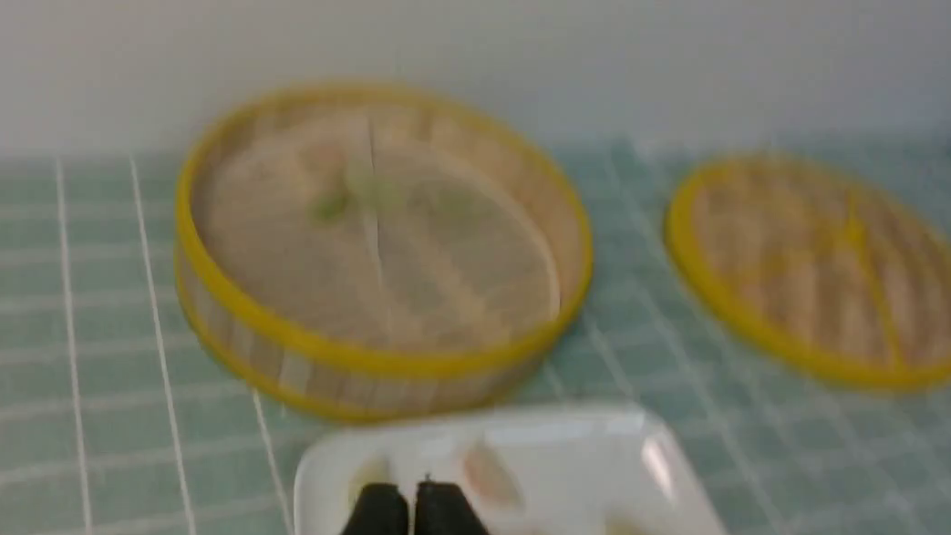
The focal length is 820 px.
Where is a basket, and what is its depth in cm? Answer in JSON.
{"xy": [381, 256], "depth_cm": 52.7}
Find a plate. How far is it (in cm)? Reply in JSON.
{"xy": [593, 463], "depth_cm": 48.3}
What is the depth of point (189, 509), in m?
0.42
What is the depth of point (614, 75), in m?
0.65
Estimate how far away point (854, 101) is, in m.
0.77
